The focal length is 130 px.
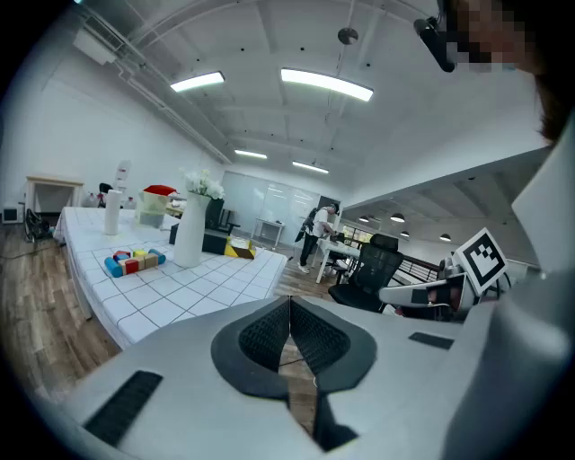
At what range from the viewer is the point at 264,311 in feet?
0.258

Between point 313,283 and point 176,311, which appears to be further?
point 313,283

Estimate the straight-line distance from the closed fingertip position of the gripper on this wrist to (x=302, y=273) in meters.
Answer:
2.825

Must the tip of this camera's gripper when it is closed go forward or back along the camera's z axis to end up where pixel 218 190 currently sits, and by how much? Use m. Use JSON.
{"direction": "forward", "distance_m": 0.291}

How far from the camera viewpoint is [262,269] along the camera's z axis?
57.9cm

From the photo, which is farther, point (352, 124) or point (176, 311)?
point (352, 124)

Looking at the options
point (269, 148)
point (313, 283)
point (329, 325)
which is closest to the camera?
point (329, 325)

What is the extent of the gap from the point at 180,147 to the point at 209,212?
11.032 ft

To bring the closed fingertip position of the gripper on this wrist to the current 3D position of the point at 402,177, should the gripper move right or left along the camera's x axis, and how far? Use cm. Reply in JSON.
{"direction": "right", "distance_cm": 229.6}

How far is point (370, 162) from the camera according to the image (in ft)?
12.141

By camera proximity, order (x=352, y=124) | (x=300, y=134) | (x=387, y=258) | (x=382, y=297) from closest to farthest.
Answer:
(x=382, y=297), (x=387, y=258), (x=352, y=124), (x=300, y=134)

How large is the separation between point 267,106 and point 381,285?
4564 mm

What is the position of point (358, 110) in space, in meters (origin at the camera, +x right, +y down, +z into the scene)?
(1.657, -2.776, 2.357)

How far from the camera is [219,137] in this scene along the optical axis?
4.150 m

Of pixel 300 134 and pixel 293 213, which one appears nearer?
pixel 300 134

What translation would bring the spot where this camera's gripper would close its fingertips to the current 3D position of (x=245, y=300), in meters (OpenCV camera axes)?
(-0.122, 0.139, 0.222)

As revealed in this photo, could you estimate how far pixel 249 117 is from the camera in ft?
11.331

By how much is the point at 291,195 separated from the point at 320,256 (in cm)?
267.7

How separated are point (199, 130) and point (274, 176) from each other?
320.9 cm

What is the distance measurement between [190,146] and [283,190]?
147.33 inches

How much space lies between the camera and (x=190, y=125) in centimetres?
277.9

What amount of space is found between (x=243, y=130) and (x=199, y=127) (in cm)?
167.8

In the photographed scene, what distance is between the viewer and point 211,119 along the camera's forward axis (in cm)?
341.7

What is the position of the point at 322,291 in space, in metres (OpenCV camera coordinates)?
(0.572, 1.057, 2.135)

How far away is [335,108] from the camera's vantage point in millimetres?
2519

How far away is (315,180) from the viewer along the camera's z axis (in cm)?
530.7

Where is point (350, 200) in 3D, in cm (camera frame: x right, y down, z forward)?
(248.9, -112.8, 504.8)
